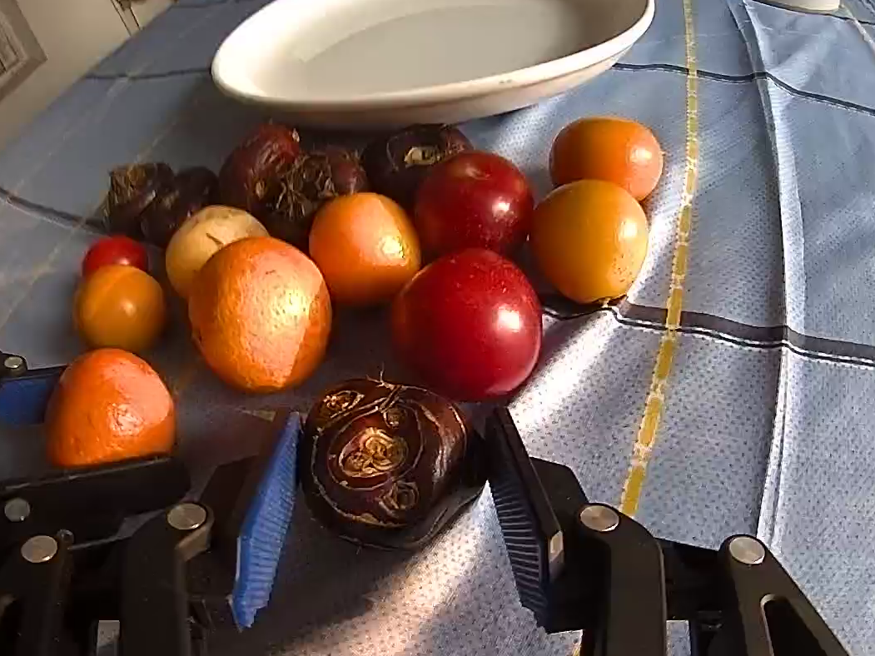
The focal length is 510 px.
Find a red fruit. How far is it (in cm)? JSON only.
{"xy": [468, 315], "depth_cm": 12.4}
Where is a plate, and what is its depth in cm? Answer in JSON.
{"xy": [449, 33], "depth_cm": 28.2}
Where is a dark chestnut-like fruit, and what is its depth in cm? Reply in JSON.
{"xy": [390, 465], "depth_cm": 10.6}
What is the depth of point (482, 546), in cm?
11.4
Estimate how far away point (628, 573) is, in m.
0.06
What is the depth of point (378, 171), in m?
0.19
